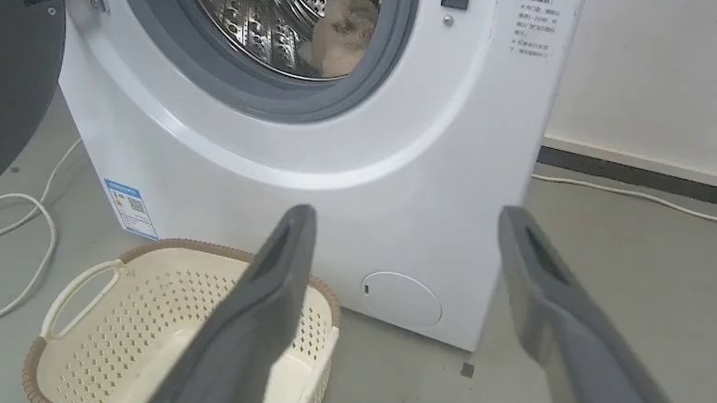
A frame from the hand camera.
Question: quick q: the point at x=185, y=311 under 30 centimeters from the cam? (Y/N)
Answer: N

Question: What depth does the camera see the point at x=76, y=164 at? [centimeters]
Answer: 99.9

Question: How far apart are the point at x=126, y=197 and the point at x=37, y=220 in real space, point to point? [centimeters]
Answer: 27.0

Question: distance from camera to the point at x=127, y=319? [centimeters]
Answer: 60.7

